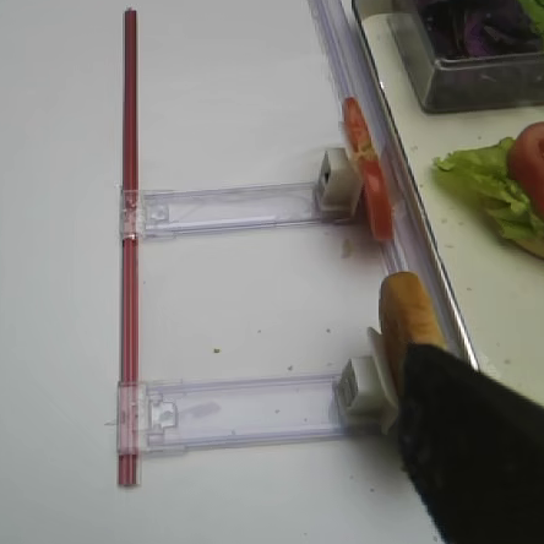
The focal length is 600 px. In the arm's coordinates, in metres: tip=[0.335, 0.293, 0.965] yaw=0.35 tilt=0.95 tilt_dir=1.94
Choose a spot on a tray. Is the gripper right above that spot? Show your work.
Tray: pixel (513, 297)
Where the gripper would land: (195, 539)
Error right in the picture ≈ 0.191 m
Error up in the picture ≈ 0.127 m
Picture right, in the arm's axes = (cos(yaw), sin(yaw)) = (cos(0.35), sin(0.35)) = (0.939, 0.343)
Picture up, in the arm's axes = (-sin(yaw), cos(yaw)) = (-0.343, 0.939)
Move = error right × picture right + error up × picture up = 0.191 × (0.939, 0.343) + 0.127 × (-0.343, 0.939) = (0.136, 0.185) m
New position = tip + move = (0.335, 0.293) + (0.136, 0.185) = (0.471, 0.478) m
Length of the move = √(0.136² + 0.185²) = 0.230 m
Lined up (within 0.02 m)? 0.230 ≥ 0.02, so no
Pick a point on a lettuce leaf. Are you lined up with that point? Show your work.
Lettuce leaf: pixel (474, 174)
Where the gripper would land: (195, 539)
Error right in the picture ≈ 0.181 m
Error up in the picture ≈ 0.205 m
Picture right, in the arm's axes = (cos(yaw), sin(yaw)) = (cos(0.35), sin(0.35)) = (0.939, 0.343)
Picture up, in the arm's axes = (-sin(yaw), cos(yaw)) = (-0.343, 0.939)
Move = error right × picture right + error up × picture up = 0.181 × (0.939, 0.343) + 0.205 × (-0.343, 0.939) = (0.100, 0.255) m
New position = tip + move = (0.335, 0.293) + (0.100, 0.255) = (0.435, 0.548) m
Length of the move = √(0.100² + 0.255²) = 0.274 m
Lined up (within 0.02 m)? 0.274 ≥ 0.02, so no
